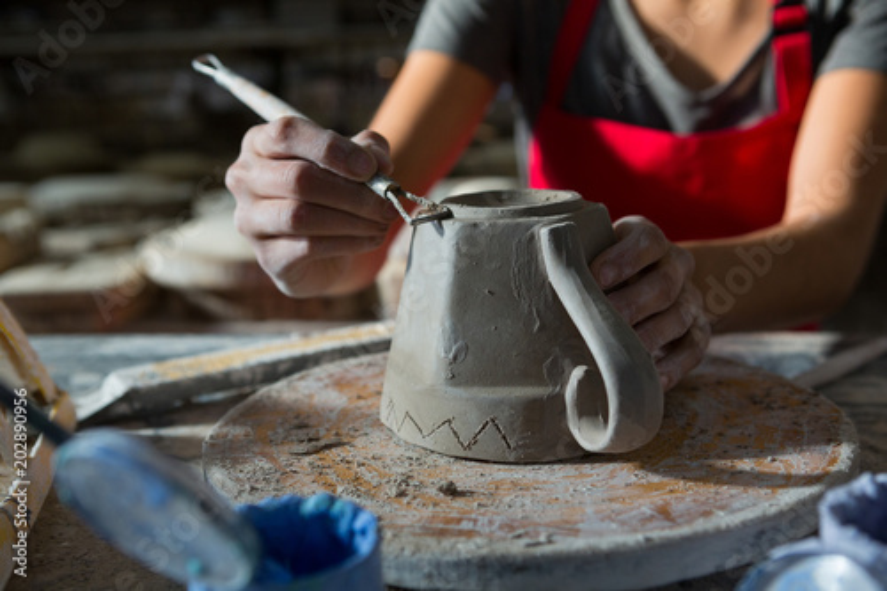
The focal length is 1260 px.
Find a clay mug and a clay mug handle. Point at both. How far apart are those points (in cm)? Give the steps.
Clay mug: at (515, 336), depth ≈ 50.4 cm
Clay mug handle: at (609, 350), depth ≈ 46.0 cm
Offset in the image plane ≈ 3.2 cm
Depth offset = 50.4 - 46.0 = 4.4 cm
Distance = √(offset in the image plane² + depth offset²) = √(3.2² + 4.4²) = 5.4 cm
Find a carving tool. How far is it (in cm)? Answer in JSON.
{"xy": [288, 110], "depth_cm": 59.6}
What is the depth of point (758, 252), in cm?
69.8
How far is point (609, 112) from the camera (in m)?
0.847
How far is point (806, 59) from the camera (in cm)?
80.0
